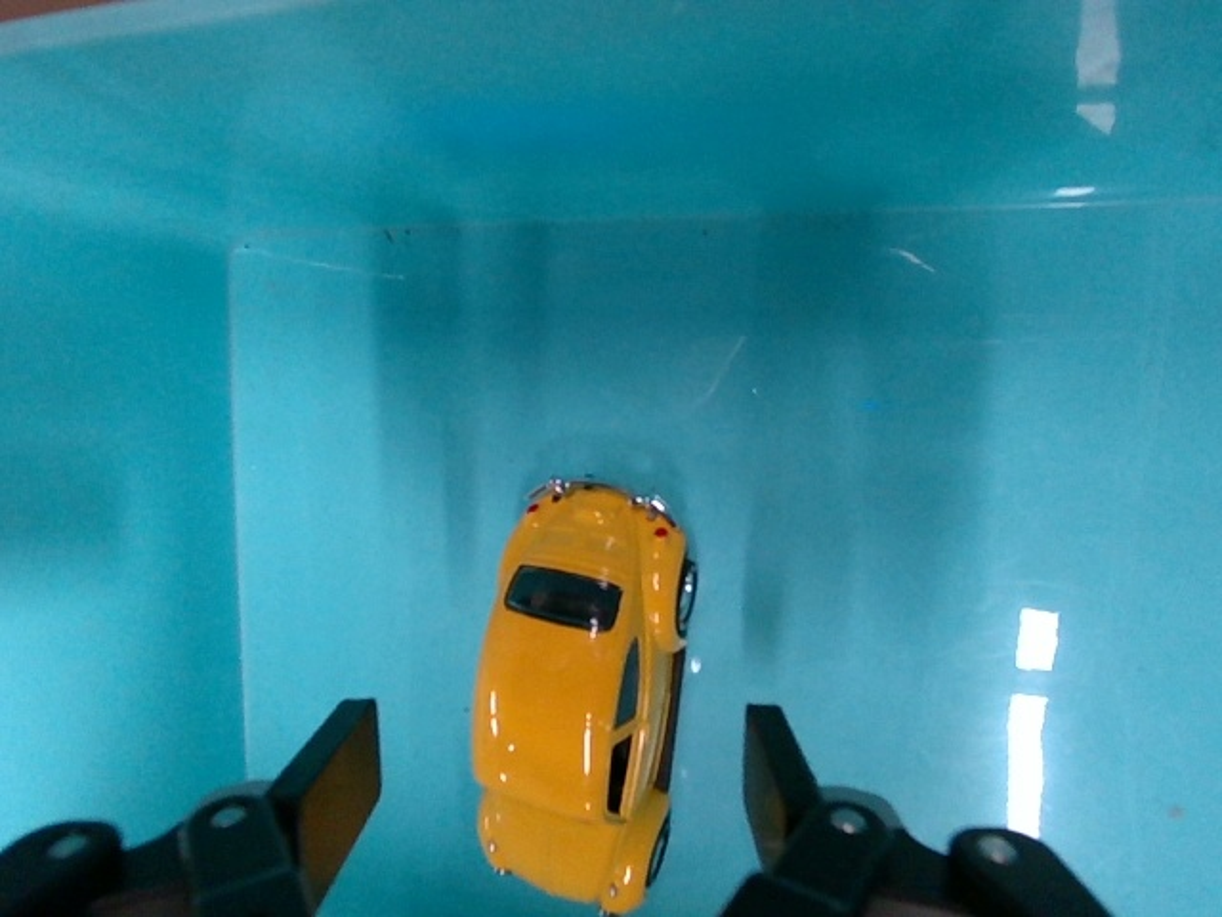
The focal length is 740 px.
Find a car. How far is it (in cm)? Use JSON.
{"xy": [575, 715], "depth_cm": 15.9}
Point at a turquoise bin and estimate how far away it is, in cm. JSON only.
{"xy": [854, 277], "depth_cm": 16.6}
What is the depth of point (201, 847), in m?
0.103
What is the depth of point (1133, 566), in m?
0.154
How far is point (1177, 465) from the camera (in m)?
0.149
